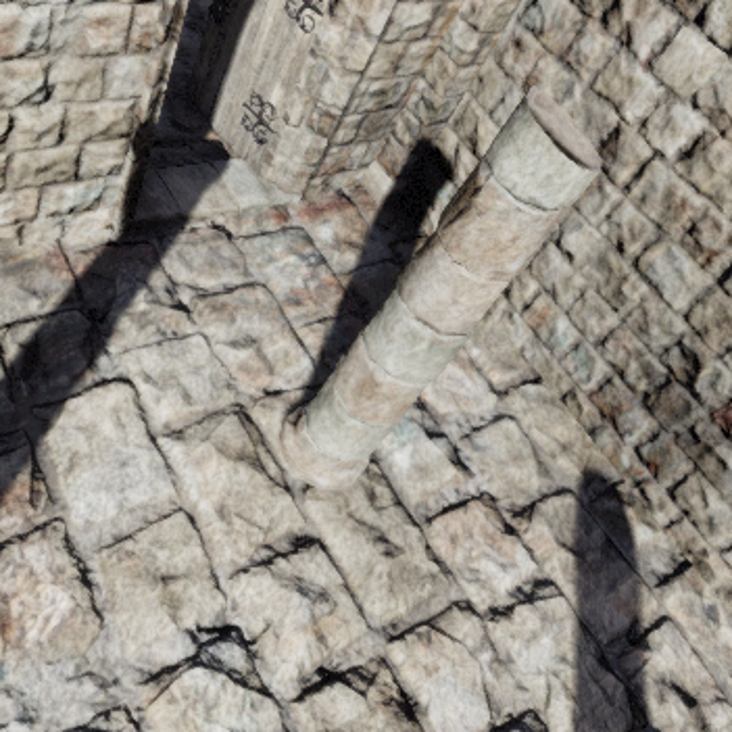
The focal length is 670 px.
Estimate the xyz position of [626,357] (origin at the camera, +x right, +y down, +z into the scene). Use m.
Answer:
(2.28, -0.13, 6.47)

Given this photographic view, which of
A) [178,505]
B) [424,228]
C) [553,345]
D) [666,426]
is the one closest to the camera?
[178,505]

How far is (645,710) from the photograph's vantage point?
223 inches

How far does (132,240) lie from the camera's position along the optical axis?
240 inches

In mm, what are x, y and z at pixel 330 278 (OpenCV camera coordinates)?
(-390, -928, 6823)

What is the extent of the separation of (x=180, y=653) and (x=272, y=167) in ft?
15.5

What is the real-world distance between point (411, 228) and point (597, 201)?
7.16 ft

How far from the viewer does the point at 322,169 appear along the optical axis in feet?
23.4

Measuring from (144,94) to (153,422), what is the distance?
8.59ft

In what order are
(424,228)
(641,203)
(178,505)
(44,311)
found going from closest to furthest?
(178,505) → (44,311) → (641,203) → (424,228)

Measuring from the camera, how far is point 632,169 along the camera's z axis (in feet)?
19.1

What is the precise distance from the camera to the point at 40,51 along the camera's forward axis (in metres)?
4.15

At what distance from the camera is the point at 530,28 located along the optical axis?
6127mm

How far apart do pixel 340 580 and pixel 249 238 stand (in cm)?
339

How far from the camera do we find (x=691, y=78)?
5272 mm

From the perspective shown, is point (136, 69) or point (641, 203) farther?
point (641, 203)

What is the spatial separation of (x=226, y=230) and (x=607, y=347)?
12.5 feet

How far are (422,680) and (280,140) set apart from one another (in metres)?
4.94

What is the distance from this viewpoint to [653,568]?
21.3 feet

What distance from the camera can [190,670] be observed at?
4.38 metres

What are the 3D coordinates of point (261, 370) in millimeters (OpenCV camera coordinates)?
(-938, 12, 5840)

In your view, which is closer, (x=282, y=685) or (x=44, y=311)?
(x=282, y=685)

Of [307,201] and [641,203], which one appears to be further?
[307,201]
